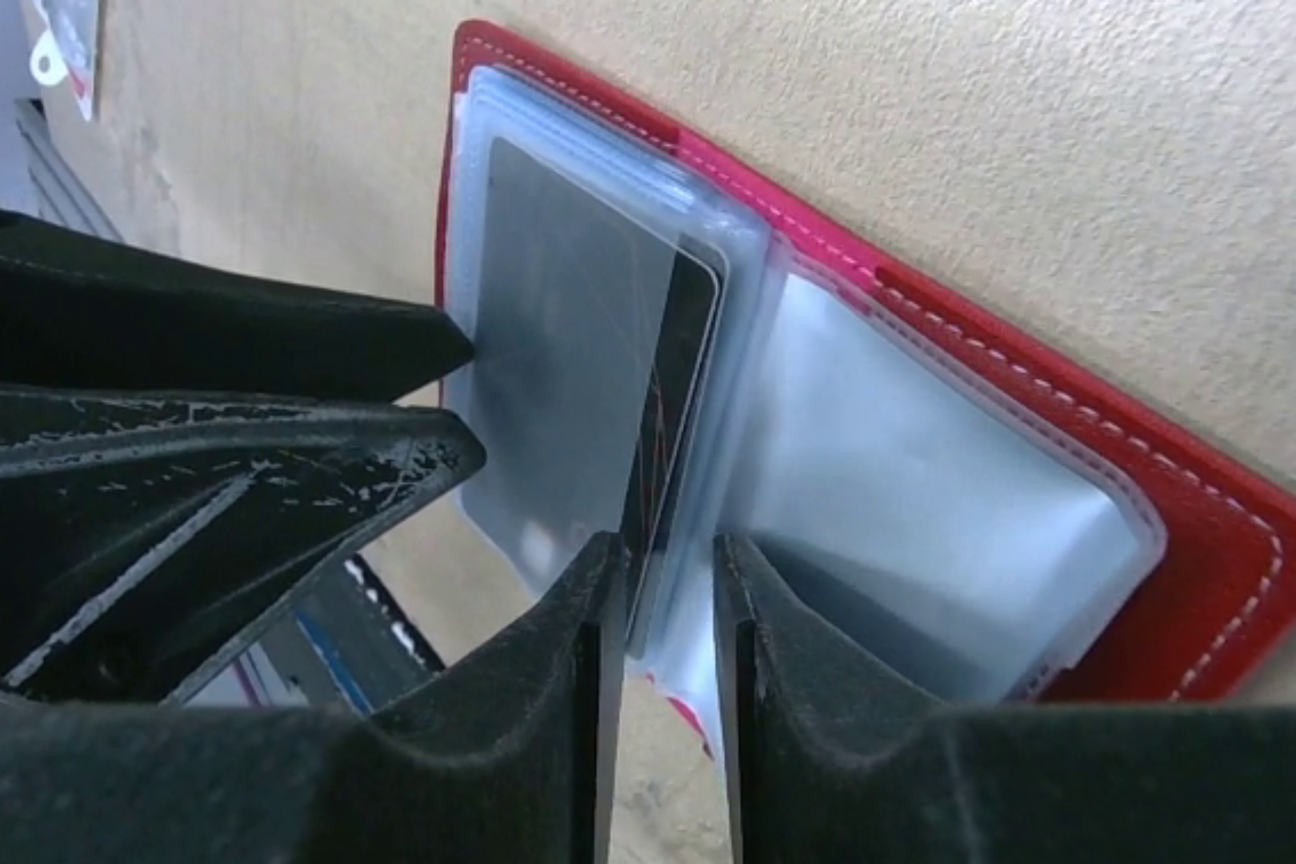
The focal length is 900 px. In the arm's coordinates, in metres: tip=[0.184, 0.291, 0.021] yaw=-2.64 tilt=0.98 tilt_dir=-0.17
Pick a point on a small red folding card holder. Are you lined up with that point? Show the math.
Small red folding card holder: at (1246, 565)
Where the gripper would land if lowered straight down: (681, 543)
Offset right in the image ≈ 0.080 m
Offset up in the image ≈ 0.023 m (measured parallel to the ground, though from here the point appears below the landing spot)
Image right, in the arm's axes = (cos(yaw), sin(yaw)) = (cos(-2.64), sin(-2.64)) = (-0.877, -0.481)
Image up, in the arm's axes = (-sin(yaw), cos(yaw)) = (0.481, -0.877)
Move = offset right × image right + offset up × image up = 0.080 × (-0.877, -0.481) + 0.023 × (0.481, -0.877) = (-0.059, -0.059) m
Goal = tip + move = (0.184, 0.291) + (-0.059, -0.059) = (0.125, 0.232) m
Length of the move = √((-0.059)² + (-0.059)²) = 0.083 m
Lined up (within 0.02 m)? 0.083 ≥ 0.02, so no
